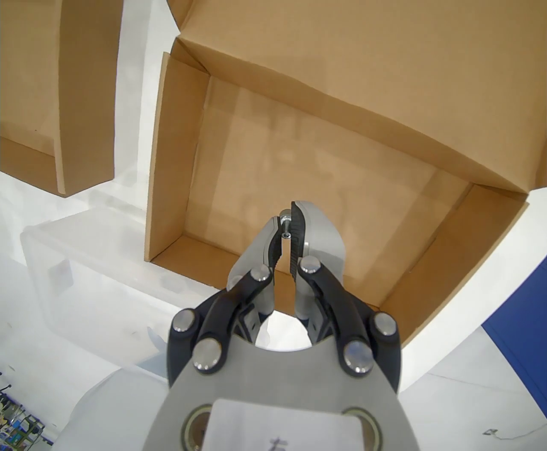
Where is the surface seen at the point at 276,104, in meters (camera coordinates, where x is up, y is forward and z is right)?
(0.113, 0.206, -0.006)

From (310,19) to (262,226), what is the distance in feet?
0.66

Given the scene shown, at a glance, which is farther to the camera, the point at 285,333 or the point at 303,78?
the point at 285,333

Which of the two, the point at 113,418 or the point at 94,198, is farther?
the point at 113,418

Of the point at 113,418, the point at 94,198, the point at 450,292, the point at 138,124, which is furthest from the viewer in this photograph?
the point at 113,418

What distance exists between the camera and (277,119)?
0.692 ft

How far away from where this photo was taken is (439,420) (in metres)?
1.66

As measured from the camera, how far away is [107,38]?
0.592ft

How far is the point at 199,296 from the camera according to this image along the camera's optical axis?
210 millimetres

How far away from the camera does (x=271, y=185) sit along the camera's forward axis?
0.786ft

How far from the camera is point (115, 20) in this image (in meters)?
0.18

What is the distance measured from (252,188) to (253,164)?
1.13 inches

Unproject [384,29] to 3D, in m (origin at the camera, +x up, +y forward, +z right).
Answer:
(0.131, 0.136, 0.070)

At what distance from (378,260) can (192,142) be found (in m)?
0.27

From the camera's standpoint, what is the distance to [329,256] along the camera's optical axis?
0.333 ft

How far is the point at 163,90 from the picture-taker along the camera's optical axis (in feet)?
0.48

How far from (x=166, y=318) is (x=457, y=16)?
1.728ft
